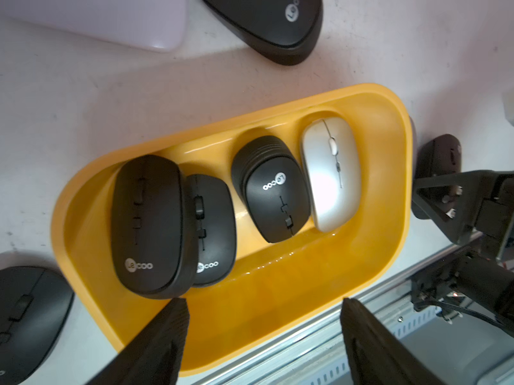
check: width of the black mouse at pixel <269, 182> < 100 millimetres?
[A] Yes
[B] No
A
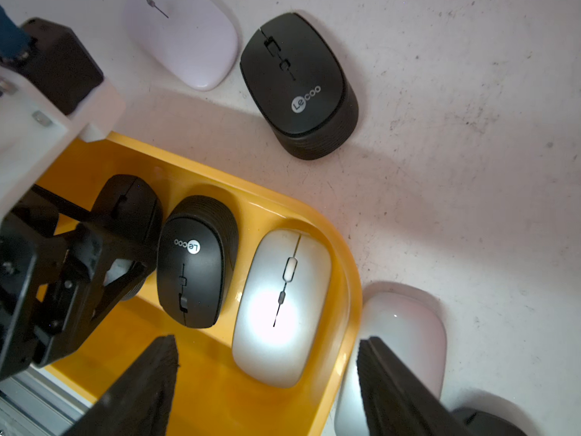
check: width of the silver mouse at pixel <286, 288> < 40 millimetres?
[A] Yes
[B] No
B
